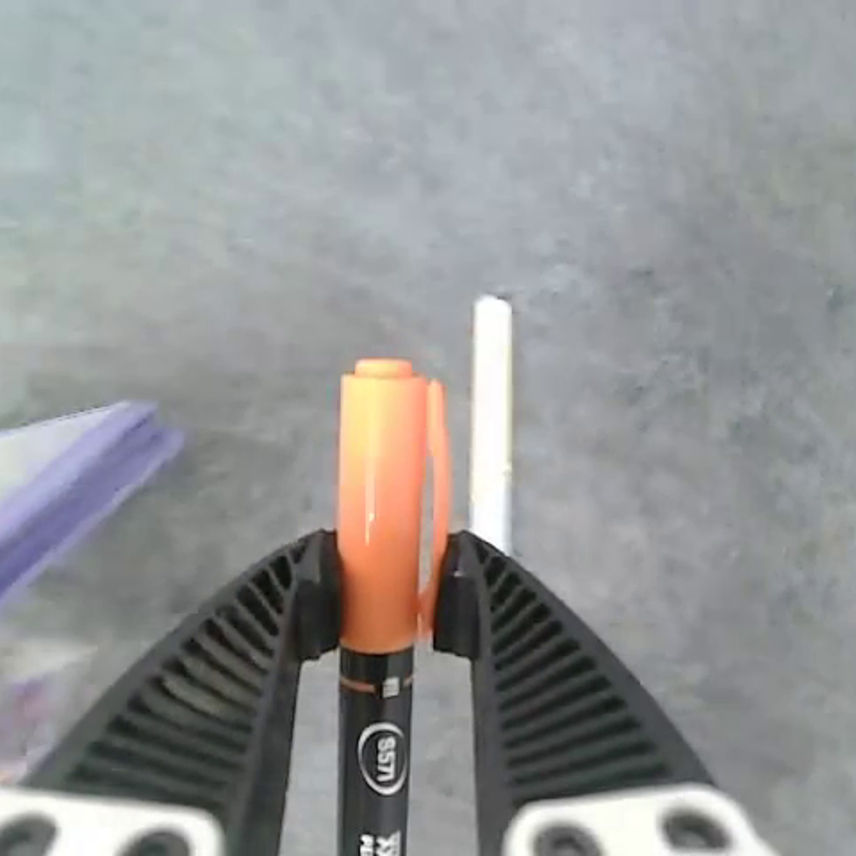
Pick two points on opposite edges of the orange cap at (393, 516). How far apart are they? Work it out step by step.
True size ≈ 4.5 cm
Edge pixels: (390, 652), (397, 362)
Size in pixels = √((397 − 390)² + (652 − 362)²) = 290 px
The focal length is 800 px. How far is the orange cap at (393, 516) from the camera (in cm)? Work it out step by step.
Distance = focal length × true size ÷ size in pixels = 800 × 4.5 ÷ 290 = 12.4 cm
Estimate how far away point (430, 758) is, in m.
0.300
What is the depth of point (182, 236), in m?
0.330
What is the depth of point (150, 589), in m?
0.310
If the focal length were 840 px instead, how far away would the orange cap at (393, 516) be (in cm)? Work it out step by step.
Distance = focal length × true size ÷ size in pixels = 840 × 4.5 ÷ 290 = 13.0 cm
